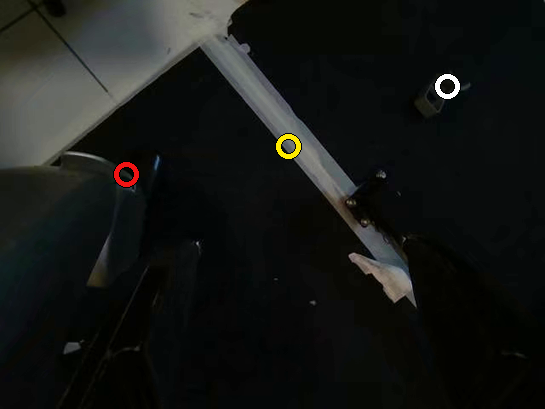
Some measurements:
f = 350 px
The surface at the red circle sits 24.5 cm from the camera.
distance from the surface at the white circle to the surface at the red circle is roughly 43.2 cm
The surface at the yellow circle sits 52.7 cm from the camera.
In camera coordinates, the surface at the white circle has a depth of 47.0 cm.
